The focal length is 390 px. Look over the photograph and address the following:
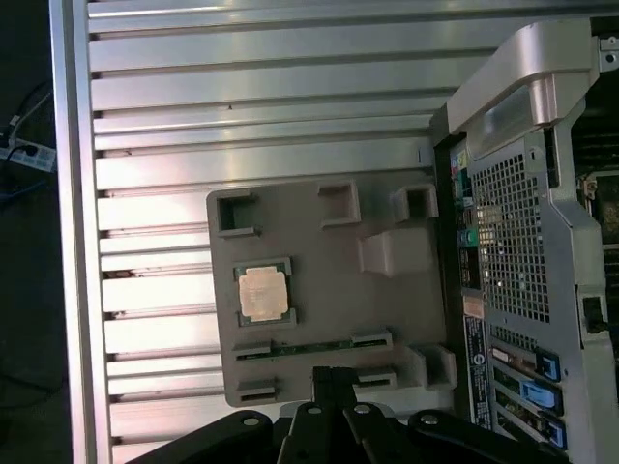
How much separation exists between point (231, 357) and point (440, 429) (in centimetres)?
28.3

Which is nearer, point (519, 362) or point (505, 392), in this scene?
point (519, 362)

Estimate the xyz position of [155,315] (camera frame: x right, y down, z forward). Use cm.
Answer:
(-14.6, 7.5, 36.6)

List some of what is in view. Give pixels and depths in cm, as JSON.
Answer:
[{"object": "grey tray", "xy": [387, 309], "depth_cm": 36.5}, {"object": "cpu", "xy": [263, 293], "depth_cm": 34.7}, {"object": "green memory stick", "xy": [309, 346], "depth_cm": 35.9}, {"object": "slatted worktop", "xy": [243, 116], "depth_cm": 37.5}]

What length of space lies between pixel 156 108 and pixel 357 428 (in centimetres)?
36.3

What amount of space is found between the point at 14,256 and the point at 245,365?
112.7 centimetres

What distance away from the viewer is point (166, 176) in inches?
14.58

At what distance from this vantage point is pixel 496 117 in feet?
0.908

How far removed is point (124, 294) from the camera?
0.365m

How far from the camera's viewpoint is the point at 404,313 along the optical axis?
0.365 meters

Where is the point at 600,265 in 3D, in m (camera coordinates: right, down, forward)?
(0.160, 0.015, 0.208)

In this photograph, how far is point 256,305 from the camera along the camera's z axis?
1.137 feet

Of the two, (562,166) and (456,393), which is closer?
(562,166)

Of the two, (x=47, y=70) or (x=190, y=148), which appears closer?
(x=190, y=148)

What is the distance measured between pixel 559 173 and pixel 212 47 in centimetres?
32.3

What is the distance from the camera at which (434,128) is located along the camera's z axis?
0.356 meters

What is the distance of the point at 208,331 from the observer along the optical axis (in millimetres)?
364

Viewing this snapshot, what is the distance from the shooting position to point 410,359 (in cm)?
35.4
